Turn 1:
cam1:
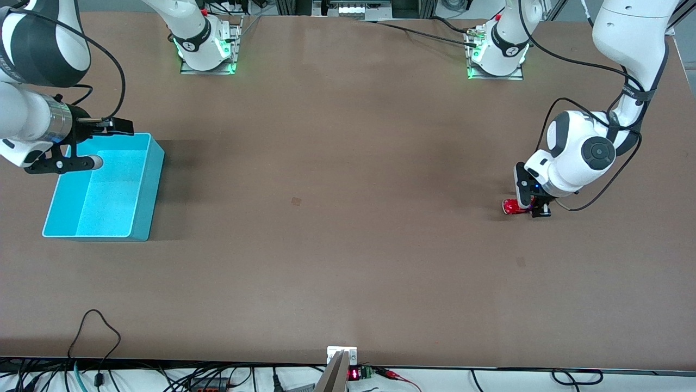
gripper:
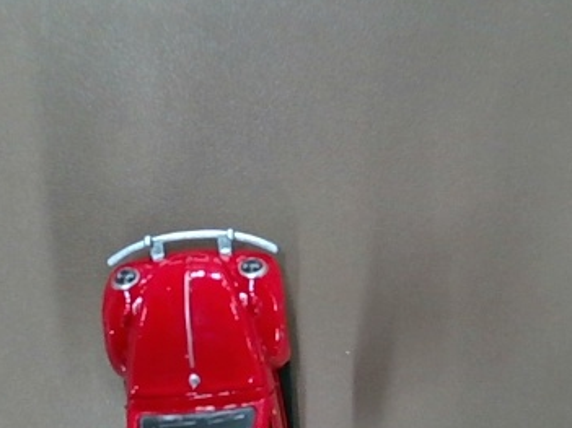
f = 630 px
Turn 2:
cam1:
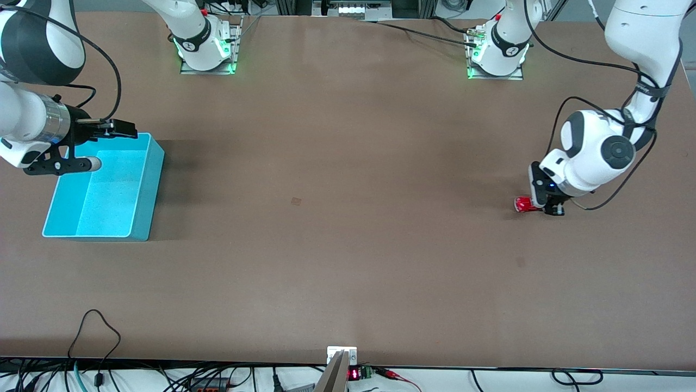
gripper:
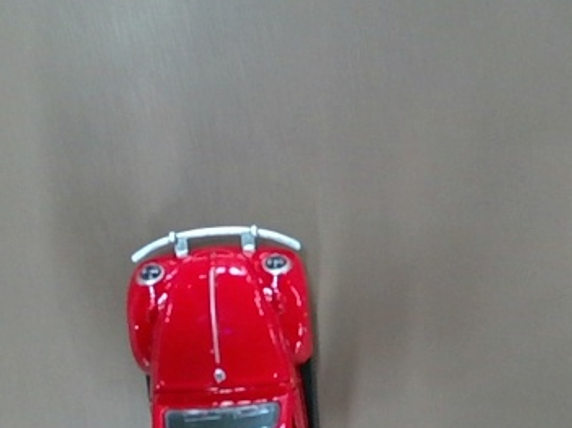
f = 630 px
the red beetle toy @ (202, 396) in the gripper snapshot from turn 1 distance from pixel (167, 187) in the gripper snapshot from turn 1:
5.7 cm
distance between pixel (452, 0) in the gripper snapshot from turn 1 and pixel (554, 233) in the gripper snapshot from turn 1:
6.7 cm
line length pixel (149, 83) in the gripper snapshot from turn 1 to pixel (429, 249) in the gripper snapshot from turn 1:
8.6 cm
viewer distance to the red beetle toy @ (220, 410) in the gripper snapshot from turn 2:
14.0 cm
